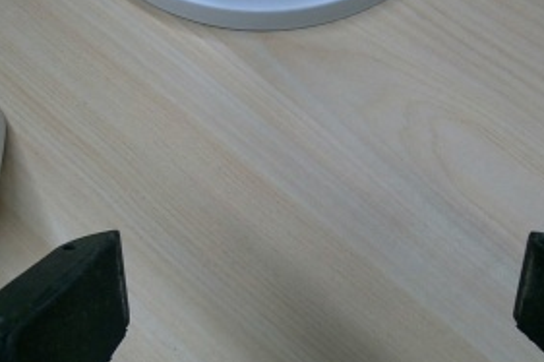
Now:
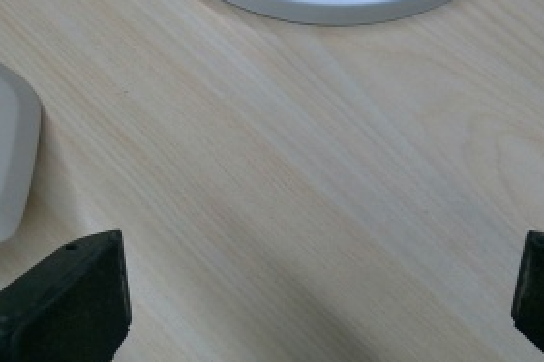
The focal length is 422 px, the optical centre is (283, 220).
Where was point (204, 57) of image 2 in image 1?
[157, 66]
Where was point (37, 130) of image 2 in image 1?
[2, 142]
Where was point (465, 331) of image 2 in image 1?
[411, 302]
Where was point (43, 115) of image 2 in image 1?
[8, 129]
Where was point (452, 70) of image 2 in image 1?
[386, 64]
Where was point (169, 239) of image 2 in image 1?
[130, 235]
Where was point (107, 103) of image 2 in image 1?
[68, 114]
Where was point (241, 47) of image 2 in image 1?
[190, 55]
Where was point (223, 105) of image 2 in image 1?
[176, 109]
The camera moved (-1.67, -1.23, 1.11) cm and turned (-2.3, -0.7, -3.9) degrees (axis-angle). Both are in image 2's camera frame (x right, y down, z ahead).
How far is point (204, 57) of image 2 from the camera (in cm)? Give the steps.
Same point in image 1: (157, 66)
Lens distortion: small
Without the rotation = (157, 66) rotated by (2.3, 0.7, 3.9) degrees = (172, 39)
Shift in x = 172 - 204 = -32 px
Pixels from centre = 172 - 283 = -111 px
Depth = (focal length × move right - pixels from centre × move ahead) / shift = (422 × (-1.67) - (-111) × 1.11) / (-32) = (-704.74 - (-123.21)) / (-32) = -581.53 / (-32) = 18.2 cm
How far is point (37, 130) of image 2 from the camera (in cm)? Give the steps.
Same point in image 1: (2, 142)
Lens distortion: small
Without the rotation = (2, 142) rotated by (2.3, 0.7, 3.9) degrees = (13, 106)
Shift in x = 13 - 37 = -24 px
Pixels from centre = 13 - 283 = -270 px
Depth = (focal length × move right - pixels from centre × move ahead) / shift = (422 × (-1.67) - (-270) × 1.11) / (-24) = (-704.74 - (-299.7)) / (-24) = -405.04 / (-24) = 16.9 cm
